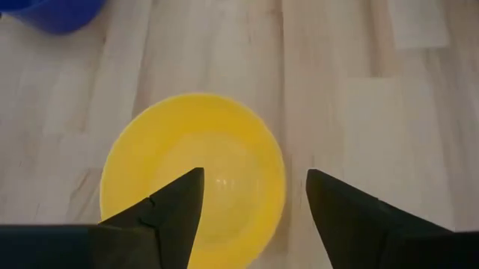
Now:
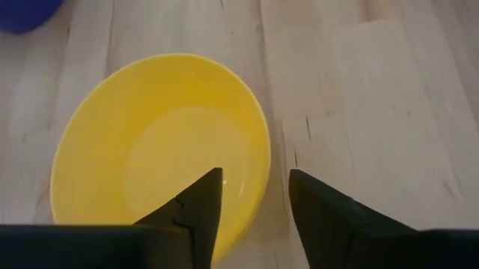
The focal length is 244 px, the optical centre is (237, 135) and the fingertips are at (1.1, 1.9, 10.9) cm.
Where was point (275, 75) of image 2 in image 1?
[290, 113]
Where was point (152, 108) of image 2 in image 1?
[183, 132]
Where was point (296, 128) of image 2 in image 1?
[304, 163]
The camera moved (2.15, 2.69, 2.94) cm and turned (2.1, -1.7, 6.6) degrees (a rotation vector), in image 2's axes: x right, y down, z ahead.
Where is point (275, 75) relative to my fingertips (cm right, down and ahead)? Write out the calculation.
Same point in image 1: (290, 113)
Lens distortion: small
With the camera's turn undone = (290, 113) rotated by (-2.1, 1.7, -6.6) degrees = (295, 115)
Disparity in y = 115 − 75 = 40 px
Pixels from centre = 115 − 135 = -20 px
Depth = (focal length × move down − pixels from centre × move ahead) ÷ disparity = (244 × 2.69 − (-20) × 2.94) ÷ 40 = (656.36 − (-58.8)) ÷ 40 = 715.16 ÷ 40 = 17.9 cm
Right of the camera = (x − centre x) × depth ÷ focal length = (275 − 237) × 17.9 ÷ 244 = 2.8 cm
Down from the camera = (y − centre y) × depth ÷ focal length = (75 − 135) × 17.9 ÷ 244 = -4.4 cm
Offset = (right, down, depth) − fingertips = (2.8, -4.4, 17.9) − (1.1, 1.9, 10.9) = (1.7, -6.3, 7.0) cm
Between the fingers? no
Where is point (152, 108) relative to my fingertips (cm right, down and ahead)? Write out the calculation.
Same point in image 1: (183, 132)
Lens distortion: small
With the camera's turn undone = (183, 132) rotated by (-2.1, 1.7, -6.6) degrees = (191, 147)
Disparity in x = 191 − 152 = 39 px
Pixels from centre = 191 − 237 = -46 px
Depth = (focal length × move right − pixels from centre × move ahead) ÷ disparity = (244 × 2.15 − (-46) × 2.94) ÷ 39 = (524.6 − (-135.24)) ÷ 39 = 659.84 ÷ 39 = 16.9 cm
Right of the camera = (x − centre x) × depth ÷ focal length = (152 − 237) × 16.9 ÷ 244 = -5.9 cm
Down from the camera = (y − centre y) × depth ÷ focal length = (108 − 135) × 16.9 ÷ 244 = -1.9 cm
Offset = (right, down, depth) − fingertips = (-5.9, -1.9, 16.9) − (1.1, 1.9, 10.9) = (-7.0, -3.8, 6.0) cm
Between the fingers? no
